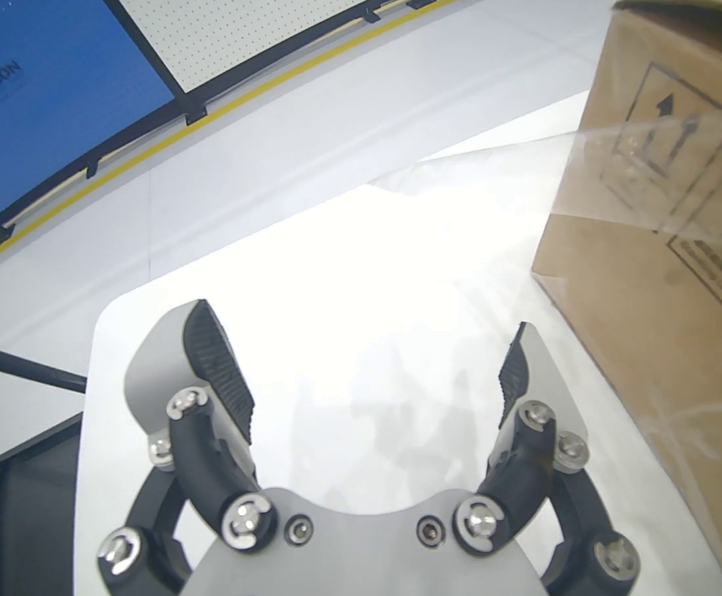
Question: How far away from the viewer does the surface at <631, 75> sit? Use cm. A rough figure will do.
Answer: 10 cm

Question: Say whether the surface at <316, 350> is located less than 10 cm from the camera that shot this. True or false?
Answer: false

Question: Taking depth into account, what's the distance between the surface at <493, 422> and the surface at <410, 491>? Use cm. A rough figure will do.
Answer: 7 cm

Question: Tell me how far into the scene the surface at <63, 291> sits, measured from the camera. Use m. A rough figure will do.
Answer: 1.40 m

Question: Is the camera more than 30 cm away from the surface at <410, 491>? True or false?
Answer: false

